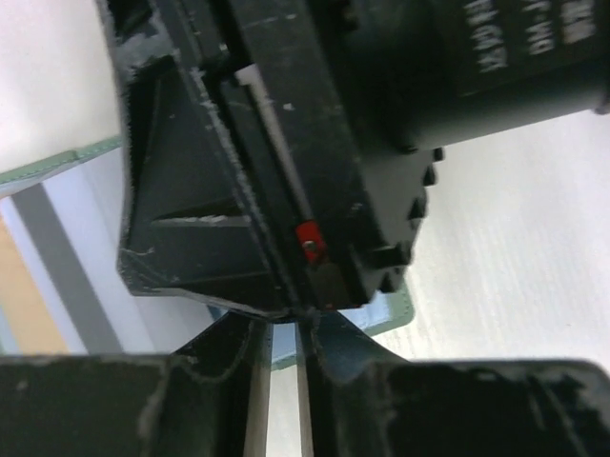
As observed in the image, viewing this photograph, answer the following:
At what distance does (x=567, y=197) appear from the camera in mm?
171

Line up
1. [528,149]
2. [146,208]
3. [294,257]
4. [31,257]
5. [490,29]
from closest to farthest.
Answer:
[490,29], [294,257], [146,208], [31,257], [528,149]

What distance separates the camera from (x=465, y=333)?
0.558 ft

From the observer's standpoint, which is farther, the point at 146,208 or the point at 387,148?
the point at 146,208

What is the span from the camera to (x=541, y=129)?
168mm

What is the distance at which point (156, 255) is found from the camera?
0.380 feet

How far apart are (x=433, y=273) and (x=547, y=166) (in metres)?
0.064

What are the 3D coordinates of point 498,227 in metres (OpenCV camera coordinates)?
(0.077, -0.001, 0.169)

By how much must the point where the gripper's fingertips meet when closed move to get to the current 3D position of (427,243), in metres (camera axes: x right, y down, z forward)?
(0.057, -0.013, 0.017)

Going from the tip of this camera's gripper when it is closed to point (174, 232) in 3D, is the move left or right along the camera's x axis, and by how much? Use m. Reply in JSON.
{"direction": "left", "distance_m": 0.026}

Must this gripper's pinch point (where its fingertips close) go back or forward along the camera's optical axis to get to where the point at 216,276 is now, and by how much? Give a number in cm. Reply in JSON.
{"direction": "back", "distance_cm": 4.3}

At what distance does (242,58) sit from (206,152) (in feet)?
0.094

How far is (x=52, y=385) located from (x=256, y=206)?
0.048 metres

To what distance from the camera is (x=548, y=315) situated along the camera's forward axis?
17.4 centimetres

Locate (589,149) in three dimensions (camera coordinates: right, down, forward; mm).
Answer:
(115, -32, 171)

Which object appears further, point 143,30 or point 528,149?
point 528,149

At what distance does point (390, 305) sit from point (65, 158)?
134mm

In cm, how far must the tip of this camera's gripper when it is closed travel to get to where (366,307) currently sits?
3.8

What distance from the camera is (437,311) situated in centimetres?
16.8

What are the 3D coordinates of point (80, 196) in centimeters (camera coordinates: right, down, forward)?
(-7.9, -1.1, 14.1)

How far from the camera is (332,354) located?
7.7 centimetres

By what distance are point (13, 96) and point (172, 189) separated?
93 mm

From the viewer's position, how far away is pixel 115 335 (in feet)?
0.478

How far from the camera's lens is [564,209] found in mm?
171

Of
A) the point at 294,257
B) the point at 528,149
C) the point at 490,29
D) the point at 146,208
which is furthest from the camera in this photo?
the point at 528,149

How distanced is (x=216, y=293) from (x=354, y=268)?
0.157 feet

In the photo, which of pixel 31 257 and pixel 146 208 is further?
pixel 31 257
